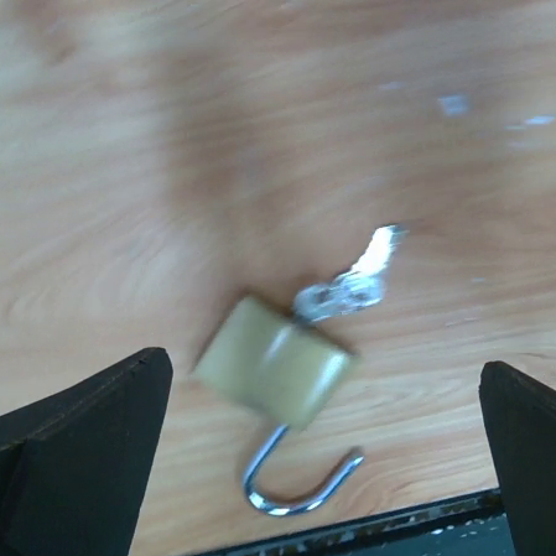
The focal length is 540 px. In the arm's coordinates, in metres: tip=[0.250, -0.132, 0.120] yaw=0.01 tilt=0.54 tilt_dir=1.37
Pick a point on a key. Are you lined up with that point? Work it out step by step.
Key: pixel (351, 282)
Spot straight below the gripper: (297, 261)
Gap right in the picture: about 0.026 m
Gap up in the picture: about -0.011 m
Picture right, in the arm's axes = (cos(yaw), sin(yaw)) = (cos(0.01), sin(0.01)) = (1.000, 0.010)
Picture up, in the arm's axes = (-sin(yaw), cos(yaw)) = (-0.010, 1.000)
Move = gap right * picture right + gap up * picture up = 0.026 * (1.000, 0.010) + (-0.011) * (-0.010, 1.000) = (0.026, -0.011) m
New position = tip + move = (0.250, -0.132) + (0.026, -0.011) = (0.276, -0.143) m
Distance to move = sqrt(0.026^2 + (-0.011)^2) = 0.028 m
Lined up (within 0.02 m)? 0.028 >= 0.02, so no
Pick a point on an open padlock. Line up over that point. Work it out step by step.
Open padlock: pixel (278, 373)
Spot straight below the gripper: (297, 261)
Gap right in the picture: about -0.011 m
Gap up in the picture: about -0.052 m
Picture right, in the arm's axes = (cos(yaw), sin(yaw)) = (cos(0.01), sin(0.01)) = (1.000, 0.010)
Picture up, in the arm's axes = (-sin(yaw), cos(yaw)) = (-0.010, 1.000)
Move = gap right * picture right + gap up * picture up = -0.011 * (1.000, 0.010) + (-0.052) * (-0.010, 1.000) = (-0.010, -0.052) m
New position = tip + move = (0.250, -0.132) + (-0.010, -0.052) = (0.240, -0.184) m
Distance to move = sqrt((-0.010)^2 + (-0.052)^2) = 0.053 m
Already lined up (within 0.02 m)? 0.053 >= 0.02, so no
